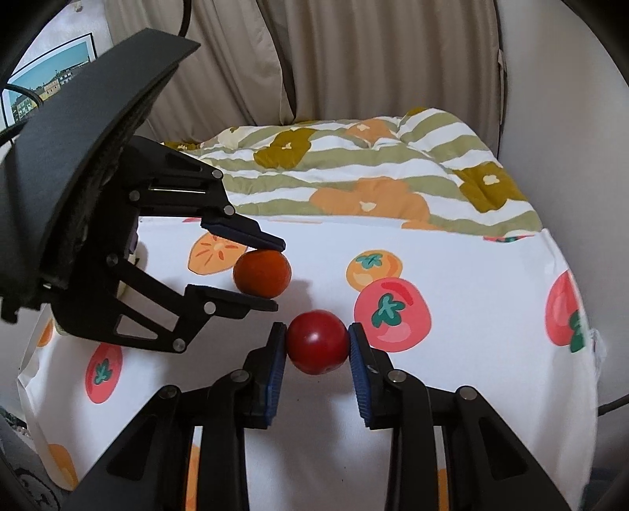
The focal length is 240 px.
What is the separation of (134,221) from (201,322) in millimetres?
67

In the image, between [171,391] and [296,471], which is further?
[296,471]

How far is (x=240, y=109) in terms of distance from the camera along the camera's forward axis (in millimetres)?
1067

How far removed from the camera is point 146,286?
10.0 centimetres

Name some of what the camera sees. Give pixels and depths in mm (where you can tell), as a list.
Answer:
- round dark red fruit [317, 343]: 103 mm
- dark cable [613, 405]
- orange fruit [262, 273]: 149 mm
- quilt [374, 173]: 601 mm

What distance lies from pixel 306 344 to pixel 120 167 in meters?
0.14

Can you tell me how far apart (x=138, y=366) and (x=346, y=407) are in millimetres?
193

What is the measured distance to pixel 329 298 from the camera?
0.19 m

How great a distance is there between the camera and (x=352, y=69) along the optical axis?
830mm

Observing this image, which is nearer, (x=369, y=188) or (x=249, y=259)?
(x=249, y=259)

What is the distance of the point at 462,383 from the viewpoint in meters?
0.13

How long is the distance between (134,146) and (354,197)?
1.702 ft

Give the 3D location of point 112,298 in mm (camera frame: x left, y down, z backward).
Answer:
(97, 14, -85)

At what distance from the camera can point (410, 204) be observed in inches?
19.59

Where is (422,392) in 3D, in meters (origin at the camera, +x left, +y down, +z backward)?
(-0.035, 0.041, -0.067)

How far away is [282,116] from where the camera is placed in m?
0.98

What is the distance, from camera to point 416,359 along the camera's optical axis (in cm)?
14.5
